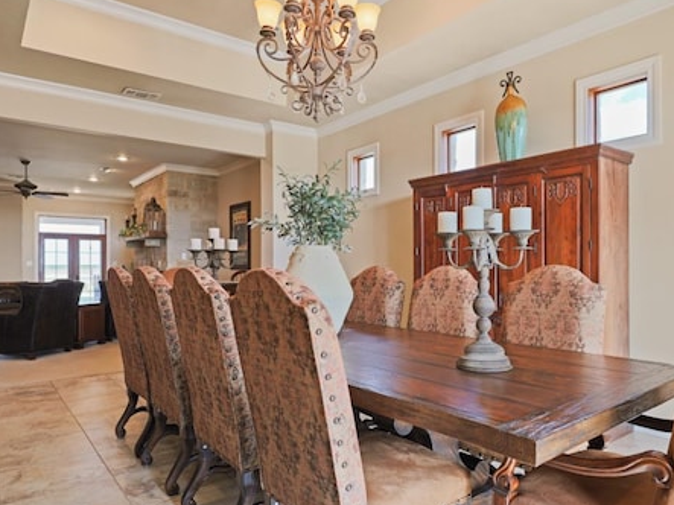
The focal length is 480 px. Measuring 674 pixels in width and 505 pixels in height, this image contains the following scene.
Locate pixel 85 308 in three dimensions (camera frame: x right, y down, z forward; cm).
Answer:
(-349, 78, 720)

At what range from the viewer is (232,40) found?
16.3 ft

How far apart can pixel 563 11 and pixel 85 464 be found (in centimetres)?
422

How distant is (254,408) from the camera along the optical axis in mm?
1588

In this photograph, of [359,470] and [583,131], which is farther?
[583,131]

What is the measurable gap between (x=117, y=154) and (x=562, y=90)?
650 centimetres

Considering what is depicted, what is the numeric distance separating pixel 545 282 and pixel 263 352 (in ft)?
4.92

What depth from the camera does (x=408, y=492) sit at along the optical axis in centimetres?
140

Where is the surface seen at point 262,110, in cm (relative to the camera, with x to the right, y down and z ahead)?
(-82, -161, 560)

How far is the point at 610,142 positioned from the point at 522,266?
43.2 inches

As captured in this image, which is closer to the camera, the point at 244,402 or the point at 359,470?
the point at 359,470

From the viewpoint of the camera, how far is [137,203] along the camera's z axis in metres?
9.74

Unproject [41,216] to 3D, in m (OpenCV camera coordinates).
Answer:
(-6.33, -0.77, 11.20)

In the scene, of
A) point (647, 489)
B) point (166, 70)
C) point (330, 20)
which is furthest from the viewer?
point (166, 70)

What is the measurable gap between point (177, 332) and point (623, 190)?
2.91m

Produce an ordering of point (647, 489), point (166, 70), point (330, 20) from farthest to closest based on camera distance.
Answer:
point (166, 70), point (330, 20), point (647, 489)

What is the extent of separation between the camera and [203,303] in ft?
6.24

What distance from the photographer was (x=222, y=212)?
8.32m

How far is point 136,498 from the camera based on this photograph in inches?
96.8

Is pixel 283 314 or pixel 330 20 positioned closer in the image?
pixel 283 314

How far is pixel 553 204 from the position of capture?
3.20 metres

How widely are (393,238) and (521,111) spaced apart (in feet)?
6.72

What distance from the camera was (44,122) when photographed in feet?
16.3
